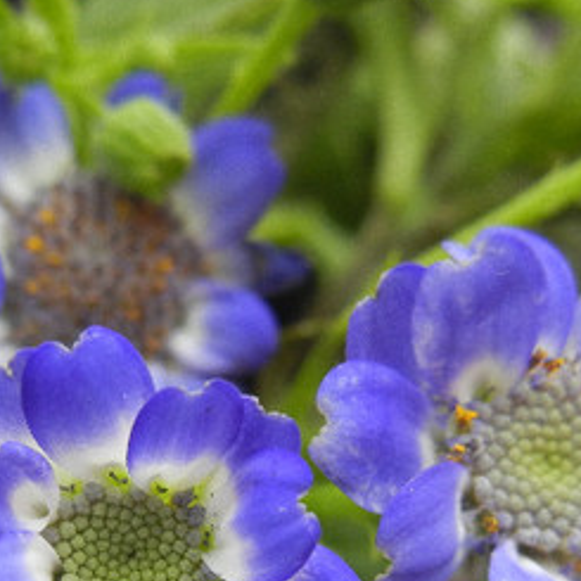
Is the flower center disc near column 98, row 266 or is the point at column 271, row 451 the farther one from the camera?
flower center disc near column 98, row 266

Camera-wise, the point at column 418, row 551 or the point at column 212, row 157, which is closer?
point at column 418, row 551

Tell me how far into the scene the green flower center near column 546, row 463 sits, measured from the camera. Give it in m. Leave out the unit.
0.139

